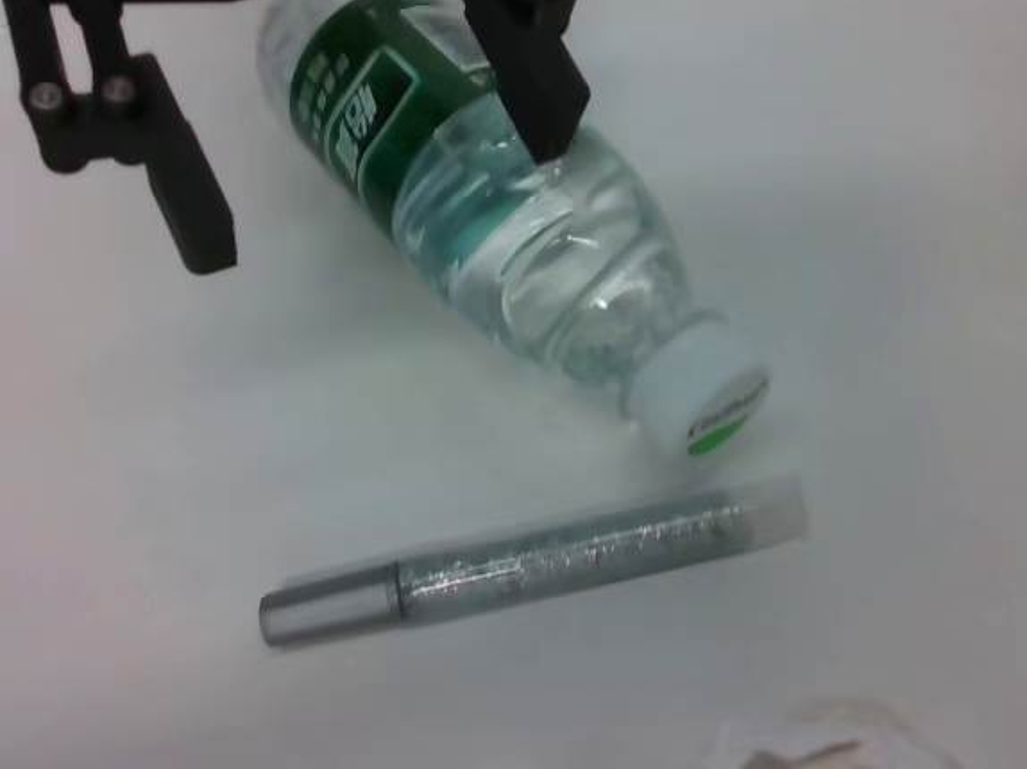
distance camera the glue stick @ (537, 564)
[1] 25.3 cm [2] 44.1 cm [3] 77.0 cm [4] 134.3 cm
[1]
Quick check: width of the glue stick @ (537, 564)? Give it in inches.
0.6 in
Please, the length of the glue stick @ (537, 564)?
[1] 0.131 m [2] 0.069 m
[1]
